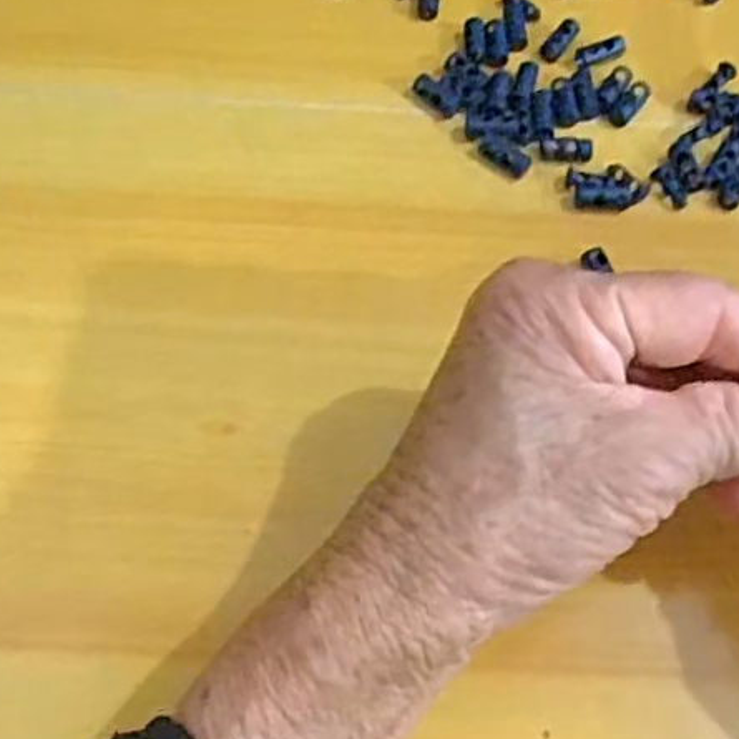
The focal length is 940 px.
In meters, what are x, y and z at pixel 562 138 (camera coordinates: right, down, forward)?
(0.069, -0.082, 0.337)

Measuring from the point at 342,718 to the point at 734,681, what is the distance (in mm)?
123

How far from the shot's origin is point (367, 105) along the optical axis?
0.34 meters

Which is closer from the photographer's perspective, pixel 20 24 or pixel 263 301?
pixel 263 301

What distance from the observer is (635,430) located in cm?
20.9

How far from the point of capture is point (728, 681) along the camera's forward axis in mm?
260

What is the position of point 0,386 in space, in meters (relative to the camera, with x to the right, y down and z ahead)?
(-0.112, 0.005, 0.287)

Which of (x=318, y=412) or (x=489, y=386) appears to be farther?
(x=318, y=412)

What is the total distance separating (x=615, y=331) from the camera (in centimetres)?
21.6

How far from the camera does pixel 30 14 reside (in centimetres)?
35.7

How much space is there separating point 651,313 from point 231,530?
133 millimetres

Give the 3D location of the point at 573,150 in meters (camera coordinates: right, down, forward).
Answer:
(0.072, -0.078, 0.335)

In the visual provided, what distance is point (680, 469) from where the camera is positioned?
20.9 cm

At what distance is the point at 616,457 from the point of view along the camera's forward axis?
0.670ft

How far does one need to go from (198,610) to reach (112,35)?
21.7 centimetres

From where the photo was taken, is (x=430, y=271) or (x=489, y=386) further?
(x=430, y=271)

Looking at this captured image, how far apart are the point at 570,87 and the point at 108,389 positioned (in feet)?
0.64

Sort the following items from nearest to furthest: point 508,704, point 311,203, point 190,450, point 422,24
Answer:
point 508,704
point 190,450
point 311,203
point 422,24

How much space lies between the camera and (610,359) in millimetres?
216

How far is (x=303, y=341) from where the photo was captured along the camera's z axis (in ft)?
0.98

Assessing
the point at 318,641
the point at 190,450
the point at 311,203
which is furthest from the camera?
the point at 311,203

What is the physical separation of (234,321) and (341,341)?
35mm

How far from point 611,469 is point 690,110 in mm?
195
